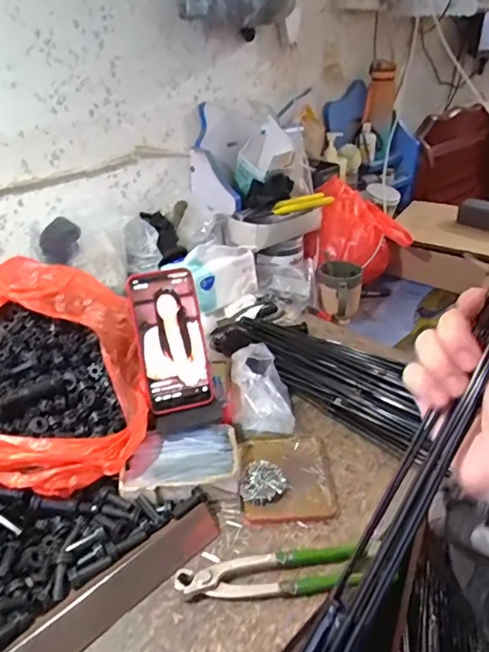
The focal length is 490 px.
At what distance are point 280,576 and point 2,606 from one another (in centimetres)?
24.8

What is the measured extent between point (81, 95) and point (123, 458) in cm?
60.2

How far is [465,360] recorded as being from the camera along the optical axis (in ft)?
0.90

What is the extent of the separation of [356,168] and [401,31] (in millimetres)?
359

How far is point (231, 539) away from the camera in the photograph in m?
0.49

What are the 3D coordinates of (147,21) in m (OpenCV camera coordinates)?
(-0.161, -0.507, 0.810)

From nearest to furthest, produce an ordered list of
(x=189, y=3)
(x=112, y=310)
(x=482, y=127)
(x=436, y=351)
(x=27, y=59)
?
(x=436, y=351), (x=112, y=310), (x=27, y=59), (x=189, y=3), (x=482, y=127)

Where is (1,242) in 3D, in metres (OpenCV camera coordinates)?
(-0.392, -0.135, 0.787)

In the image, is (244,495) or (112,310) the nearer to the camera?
(244,495)

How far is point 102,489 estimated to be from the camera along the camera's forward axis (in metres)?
0.52

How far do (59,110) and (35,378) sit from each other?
1.501ft

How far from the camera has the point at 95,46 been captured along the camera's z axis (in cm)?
77.0

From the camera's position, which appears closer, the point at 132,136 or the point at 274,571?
the point at 274,571

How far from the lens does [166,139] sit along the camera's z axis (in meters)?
0.93

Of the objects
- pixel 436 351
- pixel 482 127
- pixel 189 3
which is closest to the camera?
pixel 436 351

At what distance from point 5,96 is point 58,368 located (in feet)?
1.40

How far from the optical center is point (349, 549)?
46.6 cm

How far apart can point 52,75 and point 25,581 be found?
2.282ft

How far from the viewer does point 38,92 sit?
747mm

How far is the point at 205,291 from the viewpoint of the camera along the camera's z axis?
0.81 m

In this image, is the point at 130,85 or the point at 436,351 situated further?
the point at 130,85

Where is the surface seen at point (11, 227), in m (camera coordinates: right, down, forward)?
(-0.377, -0.159, 0.790)

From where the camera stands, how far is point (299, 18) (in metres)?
1.04
